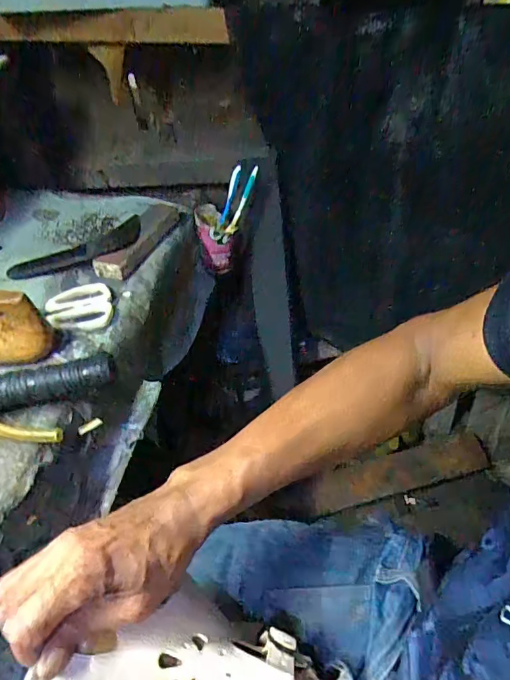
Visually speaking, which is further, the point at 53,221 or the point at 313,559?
the point at 53,221

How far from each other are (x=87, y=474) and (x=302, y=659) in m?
0.273

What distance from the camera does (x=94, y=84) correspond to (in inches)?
29.09

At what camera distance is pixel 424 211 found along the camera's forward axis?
764mm

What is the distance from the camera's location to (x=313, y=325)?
0.985m

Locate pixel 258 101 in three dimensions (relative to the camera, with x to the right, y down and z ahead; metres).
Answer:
(0.006, -0.381, 0.753)

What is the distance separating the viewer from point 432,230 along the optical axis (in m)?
0.806

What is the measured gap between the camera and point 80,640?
29.3cm

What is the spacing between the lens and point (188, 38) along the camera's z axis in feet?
2.007

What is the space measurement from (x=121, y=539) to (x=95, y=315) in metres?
0.334

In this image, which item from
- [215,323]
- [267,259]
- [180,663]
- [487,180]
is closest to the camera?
[180,663]

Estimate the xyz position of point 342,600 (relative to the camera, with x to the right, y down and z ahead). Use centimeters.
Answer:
(8.0, 23.9, 43.4)

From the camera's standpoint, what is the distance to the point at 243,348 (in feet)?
3.660

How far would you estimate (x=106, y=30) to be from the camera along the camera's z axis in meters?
0.649

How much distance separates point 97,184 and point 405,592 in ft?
2.881

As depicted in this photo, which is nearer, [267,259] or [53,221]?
[53,221]

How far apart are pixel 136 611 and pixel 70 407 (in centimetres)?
25.0

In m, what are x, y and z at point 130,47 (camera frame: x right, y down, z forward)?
(-0.178, -0.416, 0.672)

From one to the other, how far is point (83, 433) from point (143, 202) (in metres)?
0.423

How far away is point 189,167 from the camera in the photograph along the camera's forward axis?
0.899 meters

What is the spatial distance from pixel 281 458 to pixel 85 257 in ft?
1.391

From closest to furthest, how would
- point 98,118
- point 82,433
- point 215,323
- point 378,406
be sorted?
point 378,406 → point 82,433 → point 98,118 → point 215,323
